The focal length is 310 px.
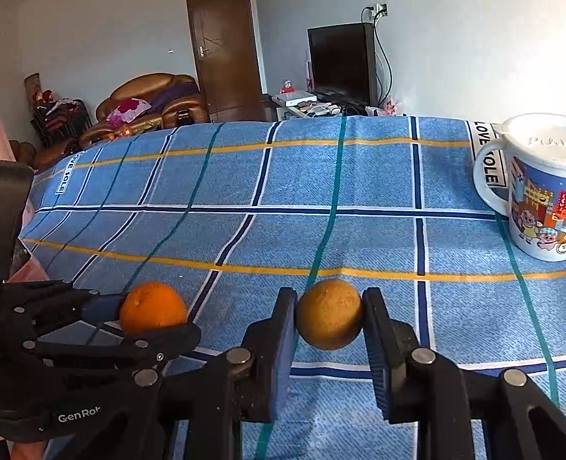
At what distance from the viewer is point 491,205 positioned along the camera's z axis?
8.83 inches

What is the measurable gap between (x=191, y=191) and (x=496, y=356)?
32.1 centimetres

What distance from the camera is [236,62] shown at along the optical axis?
12.830ft

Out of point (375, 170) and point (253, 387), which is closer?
point (253, 387)

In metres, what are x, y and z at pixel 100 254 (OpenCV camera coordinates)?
(-0.197, 0.027, 0.288)

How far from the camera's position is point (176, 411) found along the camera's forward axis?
0.219ft

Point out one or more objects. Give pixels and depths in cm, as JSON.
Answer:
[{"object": "smaller brownish fruit", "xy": [329, 314], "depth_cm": 10.4}, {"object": "lidded cartoon mug", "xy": [552, 193], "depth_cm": 14.3}]

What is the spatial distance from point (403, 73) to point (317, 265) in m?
1.45

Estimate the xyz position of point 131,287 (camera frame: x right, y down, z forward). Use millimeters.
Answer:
(-132, 49, 240)

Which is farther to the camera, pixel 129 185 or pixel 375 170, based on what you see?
pixel 129 185

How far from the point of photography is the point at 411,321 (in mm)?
169

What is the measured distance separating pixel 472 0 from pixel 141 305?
4.196 ft

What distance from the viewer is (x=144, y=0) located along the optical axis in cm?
295.9

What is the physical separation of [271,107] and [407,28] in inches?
118.46

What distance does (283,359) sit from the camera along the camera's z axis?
8.6 centimetres

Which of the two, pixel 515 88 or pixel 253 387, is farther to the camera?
pixel 515 88

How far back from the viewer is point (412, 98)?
4.278 feet

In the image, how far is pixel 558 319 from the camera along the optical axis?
134mm
